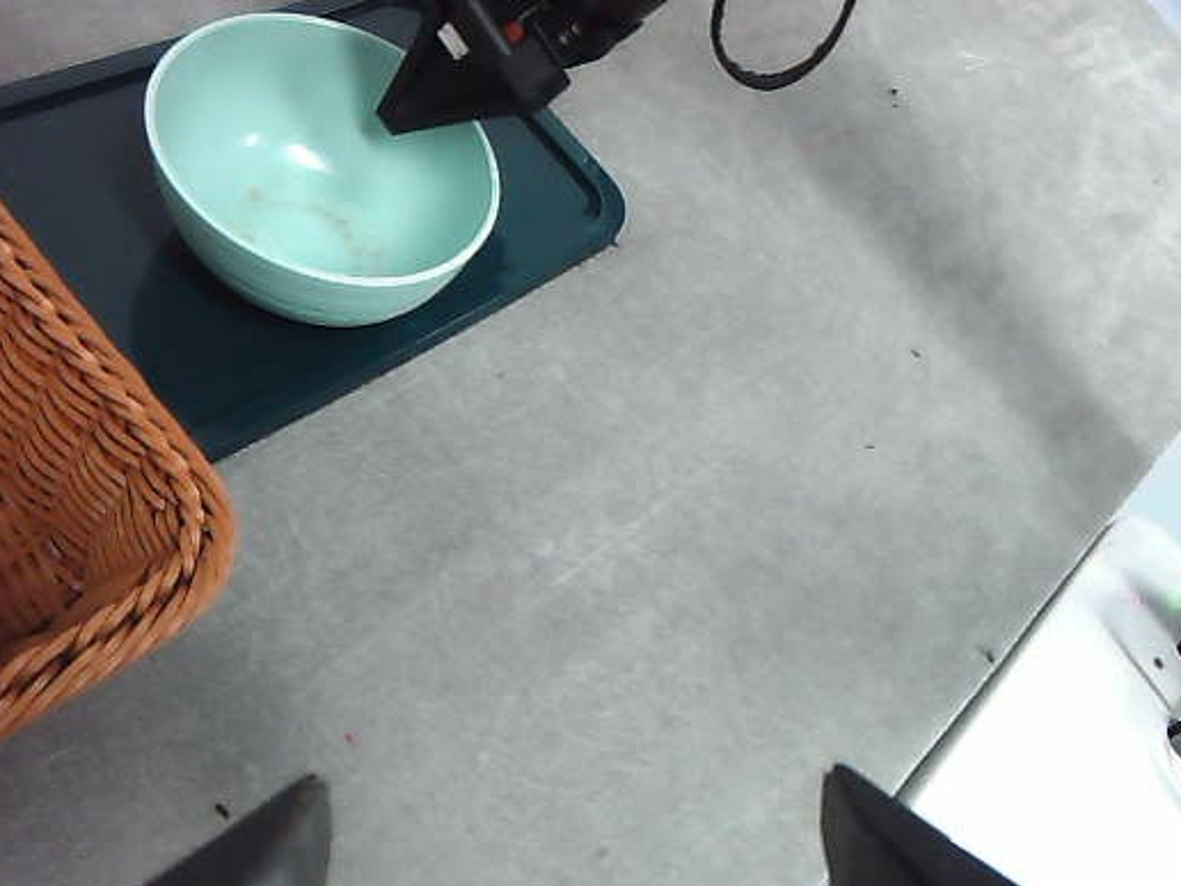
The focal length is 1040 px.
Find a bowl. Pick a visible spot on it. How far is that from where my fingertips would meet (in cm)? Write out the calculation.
Where the fingertips would meet: at (588, 800), depth ≈ 12.3 cm
Bowl: at (330, 218), depth ≈ 41.9 cm
Forward = object depth - fingertip depth = 41.9 - 12.3 = 29.6 cm
Right of the fingertips ≈ -10.1 cm
Down from the fingertips ≈ -16.3 cm
Total distance = sqrt(forward^2 + right^2 + down^2) = sqrt(29.6^2 + (-10.1)^2 + (-16.3)^2) = 35.3 cm
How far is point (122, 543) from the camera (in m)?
0.298
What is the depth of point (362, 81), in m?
0.403
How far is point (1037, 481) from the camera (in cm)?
51.7
